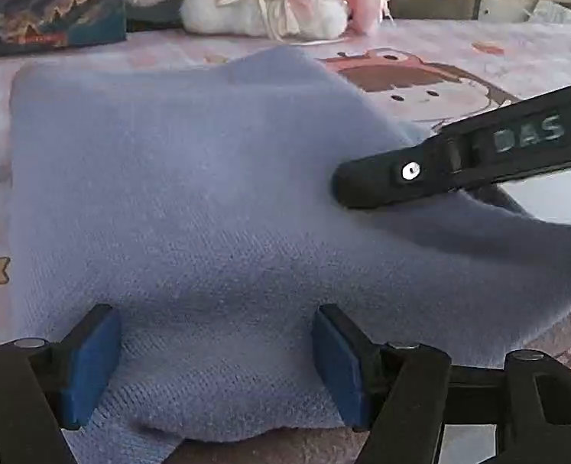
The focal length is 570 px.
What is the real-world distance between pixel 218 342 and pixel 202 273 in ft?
0.065

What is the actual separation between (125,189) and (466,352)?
0.371ft

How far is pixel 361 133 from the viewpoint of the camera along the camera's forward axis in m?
0.206

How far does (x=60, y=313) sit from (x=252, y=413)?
2.17 inches

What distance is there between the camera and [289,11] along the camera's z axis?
49.3 cm

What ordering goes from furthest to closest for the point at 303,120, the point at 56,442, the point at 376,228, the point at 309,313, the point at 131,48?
the point at 131,48, the point at 303,120, the point at 376,228, the point at 309,313, the point at 56,442

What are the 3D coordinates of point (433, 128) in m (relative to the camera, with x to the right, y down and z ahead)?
(0.102, -0.068, 0.375)

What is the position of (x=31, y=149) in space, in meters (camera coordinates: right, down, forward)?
(-0.094, -0.030, 0.197)

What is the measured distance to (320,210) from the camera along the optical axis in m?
0.172

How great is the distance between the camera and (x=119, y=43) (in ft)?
1.557

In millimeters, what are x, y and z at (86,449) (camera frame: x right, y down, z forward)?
(-44, 50, 118)

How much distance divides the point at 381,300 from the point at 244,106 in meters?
0.110

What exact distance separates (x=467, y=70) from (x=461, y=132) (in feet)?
1.262

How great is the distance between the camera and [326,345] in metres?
0.126

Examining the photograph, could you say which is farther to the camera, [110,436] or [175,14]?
[175,14]

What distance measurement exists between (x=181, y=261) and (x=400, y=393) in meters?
0.081

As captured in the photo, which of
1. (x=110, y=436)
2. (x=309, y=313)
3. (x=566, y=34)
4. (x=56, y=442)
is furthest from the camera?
(x=566, y=34)

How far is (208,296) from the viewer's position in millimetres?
143

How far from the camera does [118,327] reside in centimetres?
13.2

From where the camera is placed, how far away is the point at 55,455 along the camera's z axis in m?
0.065

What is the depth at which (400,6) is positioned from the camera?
0.672 metres

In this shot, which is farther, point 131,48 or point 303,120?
point 131,48

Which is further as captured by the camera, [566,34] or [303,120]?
[566,34]
